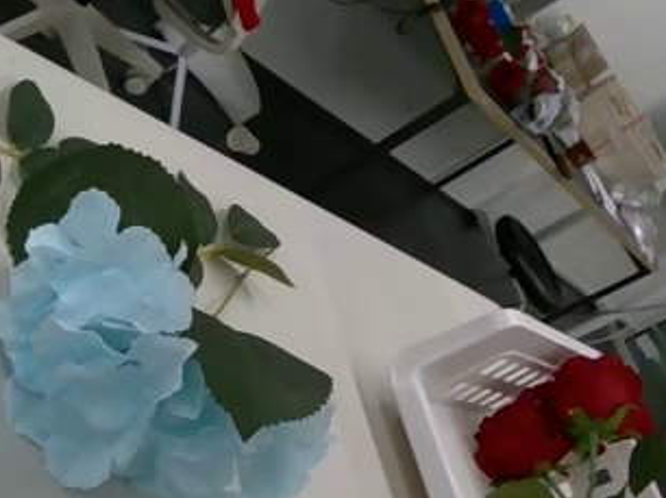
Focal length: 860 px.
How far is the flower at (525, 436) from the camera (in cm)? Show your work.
Actual size ≈ 7.3 cm
Edge pixels: (478, 467), (552, 420)
Size in pixels = sqrt((552 - 478)^2 + (467 - 420)^2) = 88 px
Depth = focal length * actual size / size in pixels = 860 * 7.3 / 88 = 71.3 cm
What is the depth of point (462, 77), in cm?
188.3
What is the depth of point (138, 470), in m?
0.381
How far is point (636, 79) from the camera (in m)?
3.414
